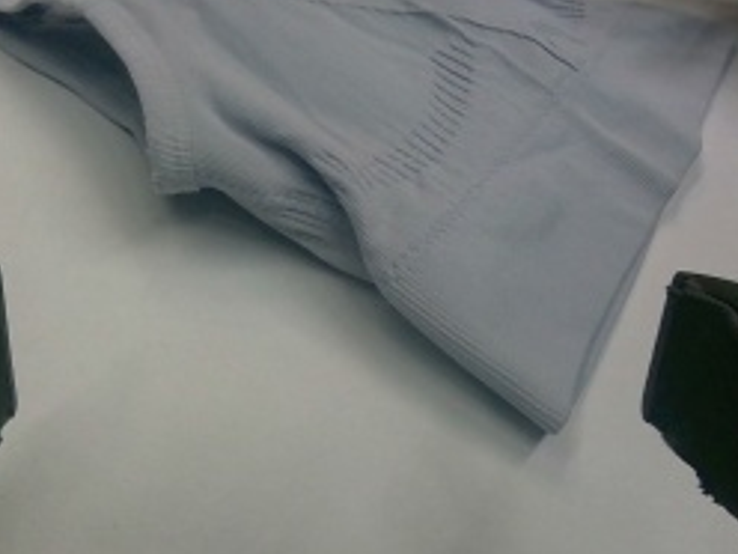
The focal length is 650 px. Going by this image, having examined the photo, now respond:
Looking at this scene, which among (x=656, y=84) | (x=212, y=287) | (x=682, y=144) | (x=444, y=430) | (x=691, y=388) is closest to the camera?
(x=691, y=388)

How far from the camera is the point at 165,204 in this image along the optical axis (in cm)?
22.4

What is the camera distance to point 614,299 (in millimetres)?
222

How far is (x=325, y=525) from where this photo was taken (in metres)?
0.15

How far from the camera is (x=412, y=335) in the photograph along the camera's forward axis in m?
0.20

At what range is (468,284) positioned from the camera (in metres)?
0.19

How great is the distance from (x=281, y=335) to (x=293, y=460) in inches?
1.61

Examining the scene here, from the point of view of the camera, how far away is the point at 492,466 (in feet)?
0.56

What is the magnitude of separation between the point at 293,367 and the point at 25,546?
8.1 centimetres

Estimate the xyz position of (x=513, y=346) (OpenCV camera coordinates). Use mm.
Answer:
(38, 19, 185)

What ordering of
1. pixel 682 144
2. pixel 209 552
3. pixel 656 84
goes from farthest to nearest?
pixel 656 84 → pixel 682 144 → pixel 209 552

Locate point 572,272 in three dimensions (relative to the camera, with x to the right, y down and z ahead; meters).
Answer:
(0.065, -0.002, 0.223)

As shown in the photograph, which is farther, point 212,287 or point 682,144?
point 682,144

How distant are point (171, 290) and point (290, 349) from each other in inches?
1.70

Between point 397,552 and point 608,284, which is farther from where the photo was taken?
point 608,284

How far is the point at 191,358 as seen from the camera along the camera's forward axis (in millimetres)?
179

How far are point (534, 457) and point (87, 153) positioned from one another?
189 millimetres

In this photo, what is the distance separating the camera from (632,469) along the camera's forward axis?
177mm

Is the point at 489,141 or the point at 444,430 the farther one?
the point at 489,141

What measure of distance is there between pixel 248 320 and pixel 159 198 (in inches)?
2.64

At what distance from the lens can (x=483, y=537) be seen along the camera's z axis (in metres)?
0.16

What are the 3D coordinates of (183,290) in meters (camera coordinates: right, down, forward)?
(-0.058, 0.004, 0.196)

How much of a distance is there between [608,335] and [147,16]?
0.19 meters
